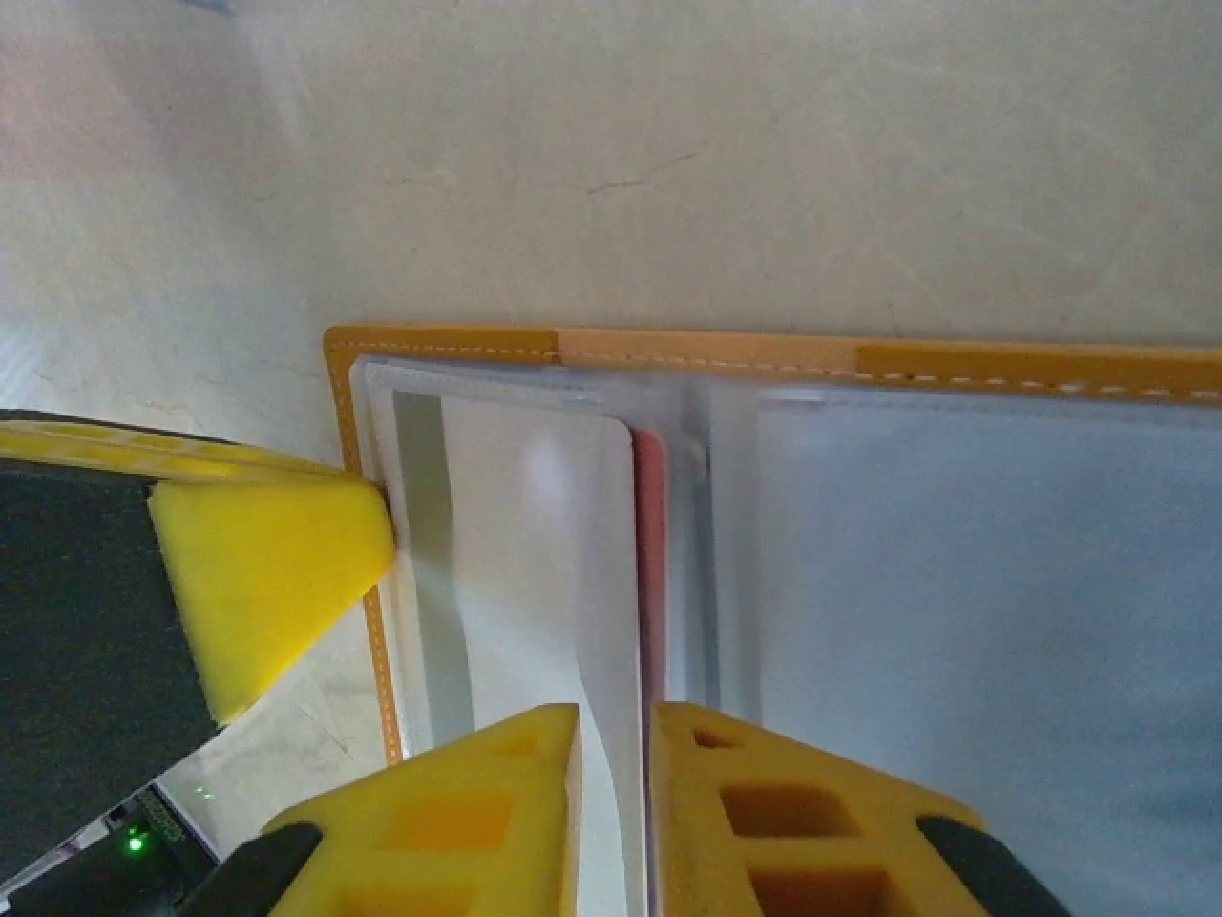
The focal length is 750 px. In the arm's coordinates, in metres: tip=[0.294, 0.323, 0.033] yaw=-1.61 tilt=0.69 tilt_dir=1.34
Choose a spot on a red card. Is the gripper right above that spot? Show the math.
Red card: pixel (652, 554)
Where the gripper would land: (691, 677)
Offset right in the picture ≈ -0.007 m
Offset up in the picture ≈ 0.018 m
Picture right, in the arm's axes = (cos(yaw), sin(yaw)) = (cos(-1.61), sin(-1.61)) = (-0.039, -0.999)
Picture up, in the arm's axes = (-sin(yaw), cos(yaw)) = (0.999, -0.039)
Move = offset right × picture right + offset up × picture up = -0.007 × (-0.039, -0.999) + 0.018 × (0.999, -0.039) = (0.018, 0.006) m
Target = tip + move = (0.294, 0.323) + (0.018, 0.006) = (0.312, 0.329) m
Length of the move = √(0.018² + 0.006²) = 0.019 m
Lined up (within 0.02 m)? 0.019 < 0.02, so yes
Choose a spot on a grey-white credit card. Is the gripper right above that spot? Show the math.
Grey-white credit card: pixel (516, 574)
Where the gripper would land: (691, 677)
Offset right in the picture ≈ -0.034 m
Offset up in the picture ≈ 0.006 m
Picture right, in the arm's axes = (cos(yaw), sin(yaw)) = (cos(-1.61), sin(-1.61)) = (-0.039, -0.999)
Picture up, in the arm's axes = (-sin(yaw), cos(yaw)) = (0.999, -0.039)
Move = offset right × picture right + offset up × picture up = -0.034 × (-0.039, -0.999) + 0.006 × (0.999, -0.039) = (0.007, 0.034) m
Target = tip + move = (0.294, 0.323) + (0.007, 0.034) = (0.301, 0.357) m
Length of the move = √(0.007² + 0.034²) = 0.035 m
Lined up (within 0.02 m)? 0.035 ≥ 0.02, so no
